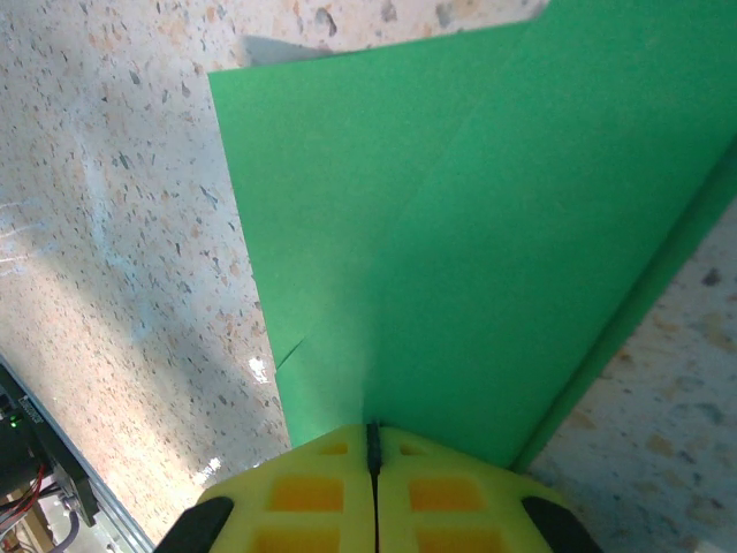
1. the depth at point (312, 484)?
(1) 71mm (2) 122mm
1
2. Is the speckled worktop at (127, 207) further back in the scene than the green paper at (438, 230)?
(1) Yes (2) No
1
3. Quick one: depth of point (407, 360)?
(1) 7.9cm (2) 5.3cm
1
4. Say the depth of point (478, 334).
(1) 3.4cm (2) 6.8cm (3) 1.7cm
2
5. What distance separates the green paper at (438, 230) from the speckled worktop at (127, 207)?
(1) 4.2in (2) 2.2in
1
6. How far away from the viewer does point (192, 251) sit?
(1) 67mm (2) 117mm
2
